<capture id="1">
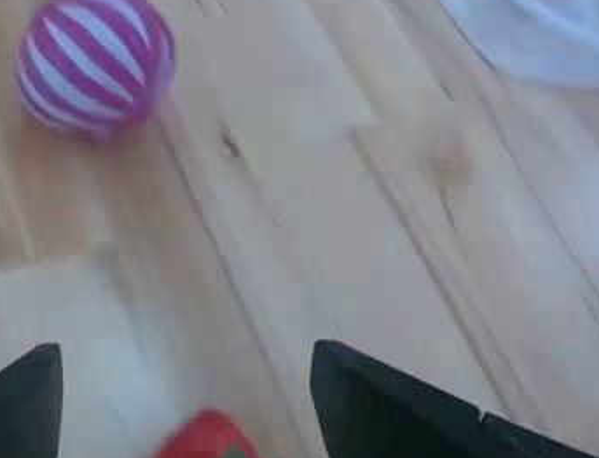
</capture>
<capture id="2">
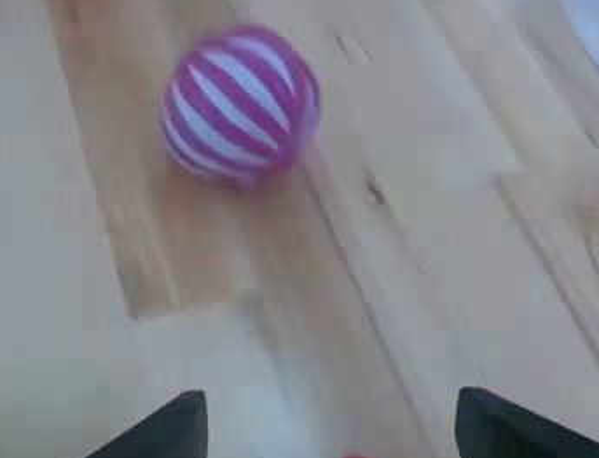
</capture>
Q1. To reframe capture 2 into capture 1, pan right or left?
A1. Right

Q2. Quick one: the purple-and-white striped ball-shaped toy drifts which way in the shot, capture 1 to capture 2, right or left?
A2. Right

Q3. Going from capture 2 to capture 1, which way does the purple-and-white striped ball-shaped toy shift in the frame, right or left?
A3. Left

